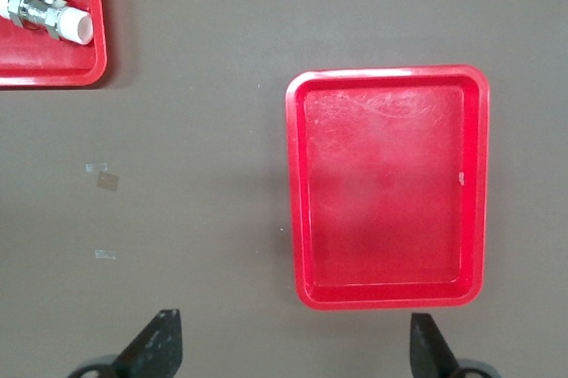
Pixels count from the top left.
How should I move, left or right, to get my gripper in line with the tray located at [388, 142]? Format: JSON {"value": "right"}
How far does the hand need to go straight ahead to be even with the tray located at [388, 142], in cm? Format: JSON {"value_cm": 38.7}
